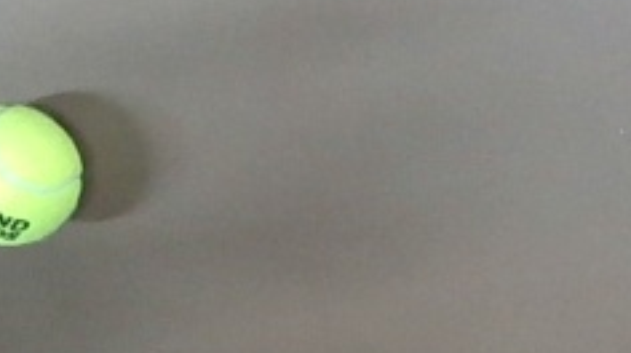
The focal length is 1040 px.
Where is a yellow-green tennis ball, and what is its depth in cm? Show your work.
Position in the image: (9, 169)
Edges: (8, 105), (8, 244)
Size in pixels = 244 − 105 = 139 px
Physical size ≈ 6.6 cm
Depth = focal length × physical size / size in pixels = 1040 × 6.6 / 139 = 49.4 cm
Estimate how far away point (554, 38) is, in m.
0.503
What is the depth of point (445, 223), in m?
0.531
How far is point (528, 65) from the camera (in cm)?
50.7
